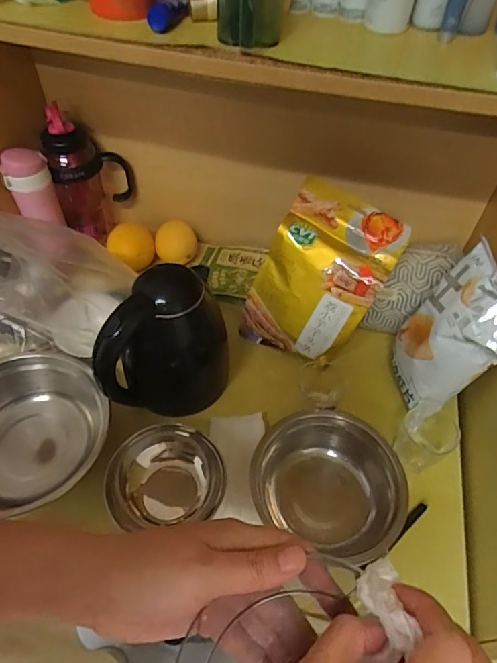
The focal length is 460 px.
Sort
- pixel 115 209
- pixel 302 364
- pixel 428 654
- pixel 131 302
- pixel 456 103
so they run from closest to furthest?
pixel 428 654
pixel 456 103
pixel 131 302
pixel 302 364
pixel 115 209

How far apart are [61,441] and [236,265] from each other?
44.2cm

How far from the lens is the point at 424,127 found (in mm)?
657

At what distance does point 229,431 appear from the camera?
0.676 meters

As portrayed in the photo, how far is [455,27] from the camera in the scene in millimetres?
511

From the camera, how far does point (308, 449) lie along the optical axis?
0.652 m

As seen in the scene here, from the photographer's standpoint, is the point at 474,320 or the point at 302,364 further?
the point at 302,364

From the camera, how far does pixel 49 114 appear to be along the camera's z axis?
73.2cm

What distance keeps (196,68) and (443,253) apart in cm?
46.0

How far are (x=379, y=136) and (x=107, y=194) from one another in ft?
1.737

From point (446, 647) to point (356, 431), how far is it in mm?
434

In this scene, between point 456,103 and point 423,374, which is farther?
point 423,374

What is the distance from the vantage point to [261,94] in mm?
687

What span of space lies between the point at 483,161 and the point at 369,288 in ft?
0.878

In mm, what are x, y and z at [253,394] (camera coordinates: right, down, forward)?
(8, 100, 726)

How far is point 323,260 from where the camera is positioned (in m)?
0.652

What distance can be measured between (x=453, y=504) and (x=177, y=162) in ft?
2.358

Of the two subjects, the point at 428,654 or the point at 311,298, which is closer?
the point at 428,654

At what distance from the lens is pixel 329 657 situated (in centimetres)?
21.7

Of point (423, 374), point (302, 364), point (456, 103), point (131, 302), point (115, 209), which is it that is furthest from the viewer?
point (115, 209)

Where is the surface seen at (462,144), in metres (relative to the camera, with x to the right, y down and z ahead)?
(0.315, -0.275, 0.667)

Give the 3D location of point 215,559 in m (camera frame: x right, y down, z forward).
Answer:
(-0.018, 0.122, 0.247)

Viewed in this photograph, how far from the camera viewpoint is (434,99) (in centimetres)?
45.9
